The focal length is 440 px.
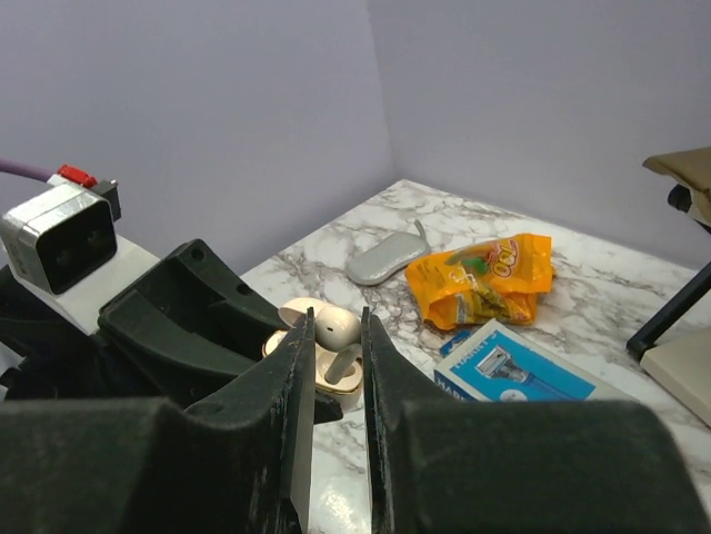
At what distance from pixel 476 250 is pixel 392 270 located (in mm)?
159

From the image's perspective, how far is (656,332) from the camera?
509 millimetres

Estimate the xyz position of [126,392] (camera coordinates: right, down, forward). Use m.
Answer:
(-0.132, 0.070, 0.246)

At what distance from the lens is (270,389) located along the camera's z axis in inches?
3.45

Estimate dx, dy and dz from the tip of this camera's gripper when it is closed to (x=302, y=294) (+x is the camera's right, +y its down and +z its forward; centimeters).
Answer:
(-8.9, 2.3, 59.6)

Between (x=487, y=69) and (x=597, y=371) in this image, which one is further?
(x=487, y=69)

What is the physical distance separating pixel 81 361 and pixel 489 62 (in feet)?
2.353

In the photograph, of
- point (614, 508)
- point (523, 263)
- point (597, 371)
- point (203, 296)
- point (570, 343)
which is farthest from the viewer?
point (523, 263)

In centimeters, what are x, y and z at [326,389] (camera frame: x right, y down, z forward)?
(-1.6, 5.8, 21.0)

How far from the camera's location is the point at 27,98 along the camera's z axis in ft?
1.826

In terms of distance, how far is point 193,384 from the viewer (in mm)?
224

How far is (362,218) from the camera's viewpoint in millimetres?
909

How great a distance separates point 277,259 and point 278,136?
0.232 meters

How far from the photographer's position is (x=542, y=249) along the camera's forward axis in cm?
64.2

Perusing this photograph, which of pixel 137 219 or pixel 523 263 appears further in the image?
pixel 137 219

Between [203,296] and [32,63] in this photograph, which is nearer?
[203,296]

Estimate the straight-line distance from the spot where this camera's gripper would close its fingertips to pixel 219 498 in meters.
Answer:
0.095

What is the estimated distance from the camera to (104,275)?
231mm

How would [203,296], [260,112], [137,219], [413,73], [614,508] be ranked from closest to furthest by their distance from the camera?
1. [614,508]
2. [203,296]
3. [137,219]
4. [260,112]
5. [413,73]

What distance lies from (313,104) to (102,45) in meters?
0.364

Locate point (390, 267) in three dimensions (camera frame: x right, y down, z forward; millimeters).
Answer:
(54, -3, 735)

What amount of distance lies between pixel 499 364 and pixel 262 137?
562 millimetres

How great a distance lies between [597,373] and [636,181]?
0.309m

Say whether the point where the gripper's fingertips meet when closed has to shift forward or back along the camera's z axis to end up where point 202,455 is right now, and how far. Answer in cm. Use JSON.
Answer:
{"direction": "back", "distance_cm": 10.1}

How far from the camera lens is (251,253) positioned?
2.825 ft

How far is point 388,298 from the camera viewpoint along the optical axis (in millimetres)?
697

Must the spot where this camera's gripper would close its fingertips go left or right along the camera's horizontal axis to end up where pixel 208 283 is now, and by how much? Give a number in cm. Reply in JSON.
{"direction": "left", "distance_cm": 7.7}
